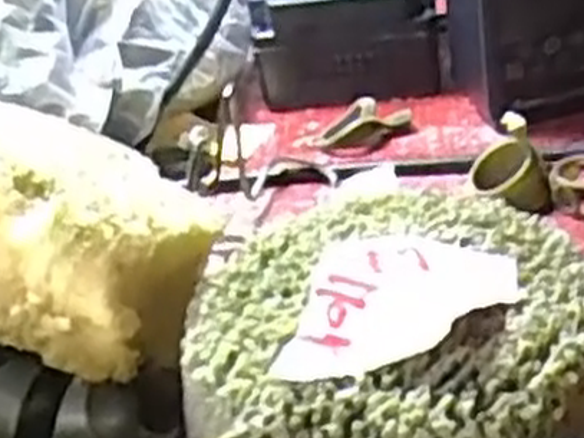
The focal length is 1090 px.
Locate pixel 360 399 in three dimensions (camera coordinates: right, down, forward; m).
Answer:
(0.015, 0.039, 0.234)

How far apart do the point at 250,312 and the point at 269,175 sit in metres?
0.149

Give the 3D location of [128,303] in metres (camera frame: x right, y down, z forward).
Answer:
(-0.040, 0.021, 0.269)

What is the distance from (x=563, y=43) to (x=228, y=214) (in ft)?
0.465

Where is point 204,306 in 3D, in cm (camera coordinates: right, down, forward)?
(-2.2, 2.2, 27.5)

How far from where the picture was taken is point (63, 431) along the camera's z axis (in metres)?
0.282

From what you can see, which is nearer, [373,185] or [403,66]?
[373,185]

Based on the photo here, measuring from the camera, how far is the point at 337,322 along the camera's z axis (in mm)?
247

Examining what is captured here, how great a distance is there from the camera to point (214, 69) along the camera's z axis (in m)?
0.444

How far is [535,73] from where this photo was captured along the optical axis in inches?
16.11

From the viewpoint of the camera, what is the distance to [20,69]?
37.2 centimetres

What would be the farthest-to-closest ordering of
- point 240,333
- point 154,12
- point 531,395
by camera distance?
point 154,12 → point 240,333 → point 531,395

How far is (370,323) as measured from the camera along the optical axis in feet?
0.799

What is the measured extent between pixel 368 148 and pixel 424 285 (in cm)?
17.7

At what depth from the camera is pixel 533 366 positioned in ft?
0.785

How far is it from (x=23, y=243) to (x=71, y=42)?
0.153 m

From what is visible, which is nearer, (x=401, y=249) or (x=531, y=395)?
(x=531, y=395)

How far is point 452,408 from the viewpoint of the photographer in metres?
0.230

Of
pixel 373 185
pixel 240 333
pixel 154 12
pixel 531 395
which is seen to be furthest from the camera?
pixel 154 12

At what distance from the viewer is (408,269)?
0.837ft

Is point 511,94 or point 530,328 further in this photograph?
point 511,94

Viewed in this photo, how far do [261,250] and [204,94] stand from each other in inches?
6.63
